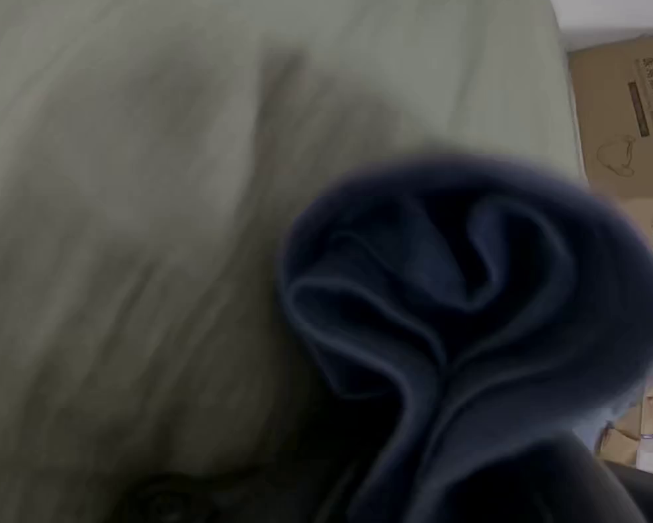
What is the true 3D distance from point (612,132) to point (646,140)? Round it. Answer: 11 cm
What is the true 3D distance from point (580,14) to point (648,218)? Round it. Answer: 69 cm
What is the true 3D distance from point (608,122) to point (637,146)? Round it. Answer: 13 cm
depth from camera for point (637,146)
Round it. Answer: 78 cm
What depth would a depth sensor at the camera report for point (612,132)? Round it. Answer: 84 cm
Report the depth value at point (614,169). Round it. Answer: 82 cm
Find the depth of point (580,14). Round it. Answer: 79 cm
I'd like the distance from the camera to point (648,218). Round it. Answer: 82 cm
